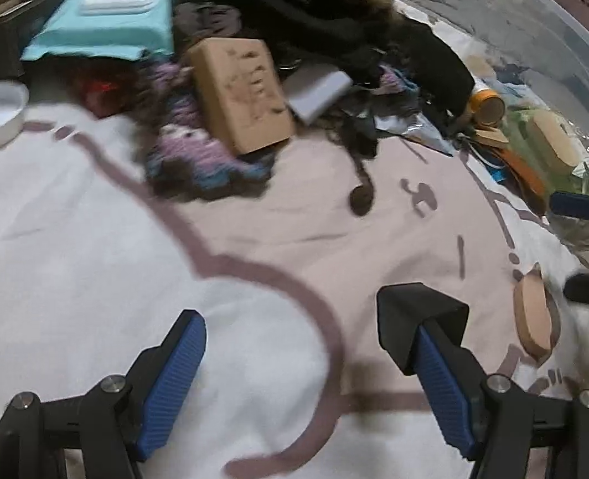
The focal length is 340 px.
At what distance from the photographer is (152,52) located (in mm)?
167

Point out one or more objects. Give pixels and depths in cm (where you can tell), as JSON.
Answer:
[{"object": "tan box", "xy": [239, 97], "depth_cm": 18.6}, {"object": "round tan disc", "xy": [535, 319], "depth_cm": 21.6}, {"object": "orange tube", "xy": [489, 104], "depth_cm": 30.3}, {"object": "green packet", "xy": [528, 147], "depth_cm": 35.0}, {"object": "clear plastic bin", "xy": [583, 52]}, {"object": "teal wipes pack", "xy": [106, 9], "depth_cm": 16.7}]

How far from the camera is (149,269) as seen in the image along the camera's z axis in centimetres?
14.7

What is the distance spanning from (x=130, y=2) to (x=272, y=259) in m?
0.20

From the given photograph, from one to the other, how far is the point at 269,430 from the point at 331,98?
20.8 cm

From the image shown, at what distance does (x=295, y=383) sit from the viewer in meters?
0.14

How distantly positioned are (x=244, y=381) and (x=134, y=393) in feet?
0.23

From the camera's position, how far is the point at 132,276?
142 mm

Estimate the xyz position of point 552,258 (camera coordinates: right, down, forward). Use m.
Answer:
(0.268, 0.023, 0.279)

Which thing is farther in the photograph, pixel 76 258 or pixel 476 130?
pixel 476 130

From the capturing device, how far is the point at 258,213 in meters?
0.18

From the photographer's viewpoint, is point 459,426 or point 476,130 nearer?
point 459,426

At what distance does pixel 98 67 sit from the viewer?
180 mm

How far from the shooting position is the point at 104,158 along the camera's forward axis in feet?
0.56

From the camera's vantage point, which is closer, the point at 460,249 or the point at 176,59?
the point at 176,59

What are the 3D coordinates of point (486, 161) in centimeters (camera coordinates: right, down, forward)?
(20.6, -8.3, 31.7)

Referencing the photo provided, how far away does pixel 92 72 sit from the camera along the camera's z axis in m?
0.18

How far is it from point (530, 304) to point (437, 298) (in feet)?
0.58
